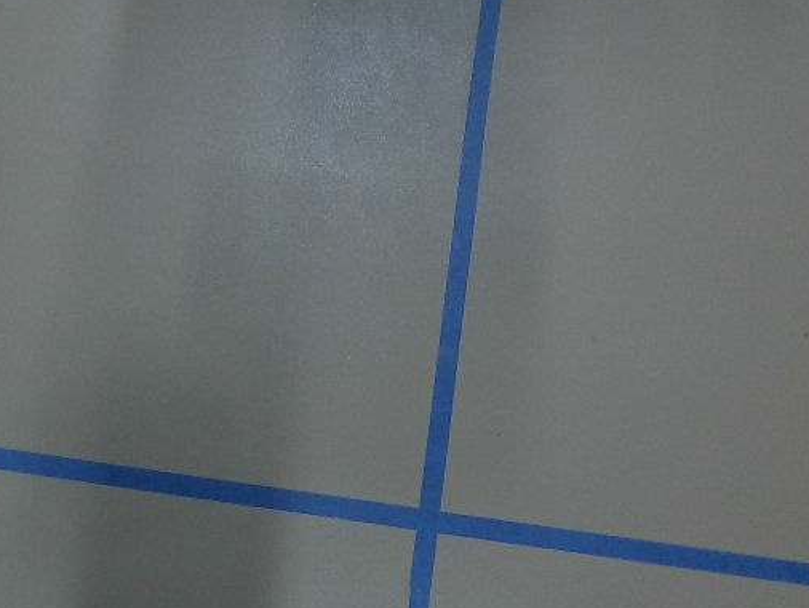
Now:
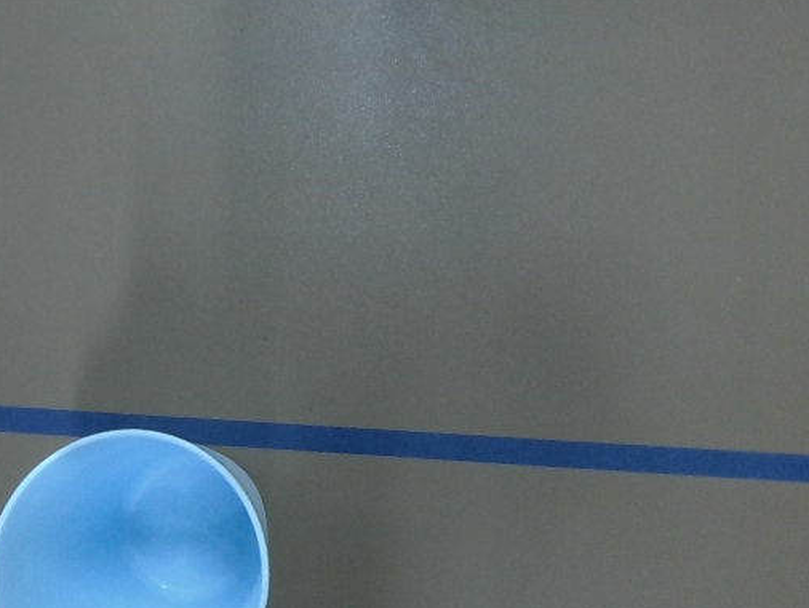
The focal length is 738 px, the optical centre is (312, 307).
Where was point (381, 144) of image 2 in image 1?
[82, 223]
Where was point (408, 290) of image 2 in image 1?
[87, 344]
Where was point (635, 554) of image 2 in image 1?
[235, 571]
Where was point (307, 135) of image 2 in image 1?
[24, 209]
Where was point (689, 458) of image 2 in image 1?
[288, 498]
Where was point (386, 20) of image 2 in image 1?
[100, 121]
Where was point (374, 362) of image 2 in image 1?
[52, 400]
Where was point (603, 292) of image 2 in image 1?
[240, 359]
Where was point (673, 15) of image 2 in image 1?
[328, 141]
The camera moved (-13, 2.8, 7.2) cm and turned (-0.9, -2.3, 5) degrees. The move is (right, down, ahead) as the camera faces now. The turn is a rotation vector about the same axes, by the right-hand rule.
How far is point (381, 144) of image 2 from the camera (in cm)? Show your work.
In image 1: (82, 223)
Lens distortion: small
Corrected for the turn = (82, 223) rotated by (0.9, 2.3, -5) degrees = (107, 231)
Parallax in x = 107 - 381 = -274 px
Pixels from centre = 107 - 312 = -205 px
Depth = (focal length · move right - pixels from centre · move ahead) / parallax = (738 · (-13) - (-205) · 7.2) / (-274) = (-9594 - (-1476)) / (-274) = -8118 / (-274) = 29.6 cm
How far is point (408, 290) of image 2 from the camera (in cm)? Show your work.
In image 1: (87, 344)
Lens distortion: small
Corrected for the turn = (87, 344) rotated by (0.9, 2.3, -5) degrees = (123, 350)
Parallax in x = 123 - 408 = -285 px
Pixels from centre = 123 - 312 = -189 px
Depth = (focal length · move right - pixels from centre · move ahead) / parallax = (738 · (-13) - (-189) · 7.2) / (-285) = (-9594 - (-1360.8)) / (-285) = -8233.2 / (-285) = 28.9 cm
